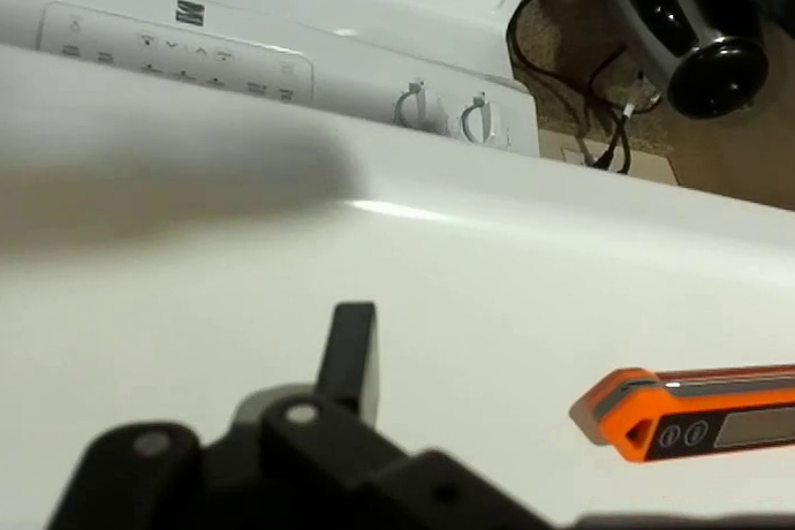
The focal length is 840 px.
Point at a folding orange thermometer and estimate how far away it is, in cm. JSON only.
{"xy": [663, 416], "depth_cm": 35.5}
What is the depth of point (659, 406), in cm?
35.3
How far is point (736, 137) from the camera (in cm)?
110.5
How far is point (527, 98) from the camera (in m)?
0.958
